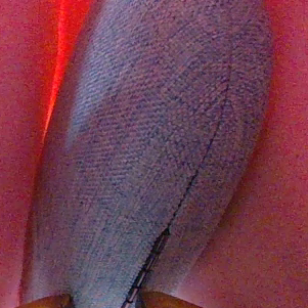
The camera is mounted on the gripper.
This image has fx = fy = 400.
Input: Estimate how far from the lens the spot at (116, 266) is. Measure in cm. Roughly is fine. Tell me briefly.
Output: I'd say 8 cm.
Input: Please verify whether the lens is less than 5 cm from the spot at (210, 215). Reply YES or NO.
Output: NO
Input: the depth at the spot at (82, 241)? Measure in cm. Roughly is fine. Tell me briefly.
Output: Roughly 8 cm.
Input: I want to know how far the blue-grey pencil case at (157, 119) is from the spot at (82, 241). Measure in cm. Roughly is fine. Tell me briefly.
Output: 3 cm
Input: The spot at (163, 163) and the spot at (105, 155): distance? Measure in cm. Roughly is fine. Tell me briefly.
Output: Estimated: 1 cm.
